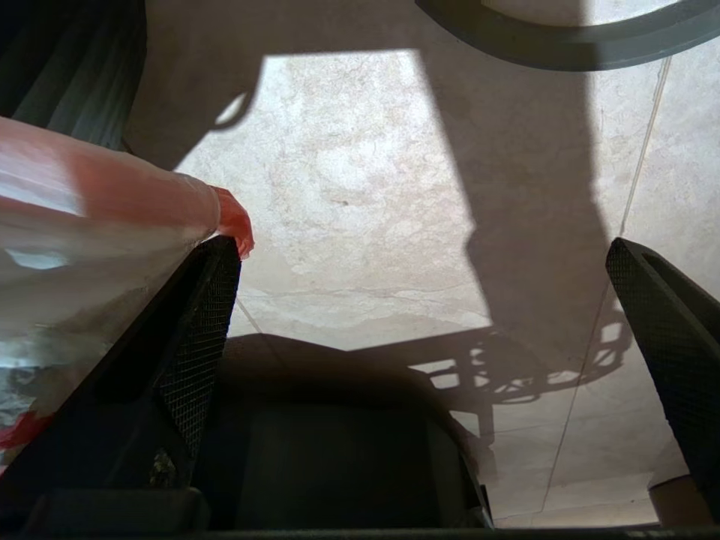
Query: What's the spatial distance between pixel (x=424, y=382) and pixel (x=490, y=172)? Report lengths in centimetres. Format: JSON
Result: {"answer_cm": 27.2}
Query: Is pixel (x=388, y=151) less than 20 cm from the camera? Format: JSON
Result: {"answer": false}
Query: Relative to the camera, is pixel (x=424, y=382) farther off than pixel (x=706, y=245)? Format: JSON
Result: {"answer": true}
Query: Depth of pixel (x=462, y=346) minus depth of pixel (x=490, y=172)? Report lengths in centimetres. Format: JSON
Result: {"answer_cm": 15.5}
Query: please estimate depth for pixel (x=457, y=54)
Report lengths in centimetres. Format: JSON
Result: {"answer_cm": 24.7}
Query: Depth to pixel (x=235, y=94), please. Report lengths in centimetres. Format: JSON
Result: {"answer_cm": 26.0}
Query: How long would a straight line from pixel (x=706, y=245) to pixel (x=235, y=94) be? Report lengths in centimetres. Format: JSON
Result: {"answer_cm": 36.2}
